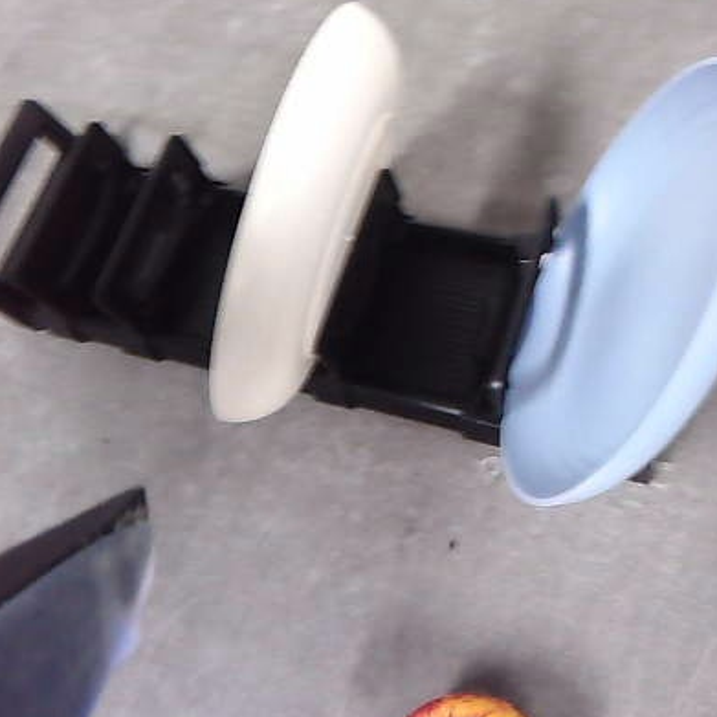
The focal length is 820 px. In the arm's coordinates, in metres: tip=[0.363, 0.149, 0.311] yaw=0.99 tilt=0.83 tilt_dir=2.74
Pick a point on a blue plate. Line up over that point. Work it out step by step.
Blue plate: at (650, 281)
Going straight down, the gripper lands at: (552, 665)
Offset right in the image ≈ 0.055 m
Offset up in the image ≈ 0.152 m
Image right, in the arm's axes = (cos(yaw), sin(yaw)) = (cos(0.99), sin(0.99)) = (0.549, 0.836)
Image up, in the arm's axes = (-sin(yaw), cos(yaw)) = (-0.836, 0.549)
Move = offset right · image right + offset up · image up = 0.055 · (0.549, 0.836) + 0.152 · (-0.836, 0.549) = (-0.097, 0.129) m
Goal = tip + move = (0.363, 0.149) + (-0.097, 0.129) = (0.266, 0.278) m
Distance to move = √((-0.097)² + 0.129²) = 0.161 m
Lined up before the move (within 0.02 m)? 0.161 ≥ 0.02, so no
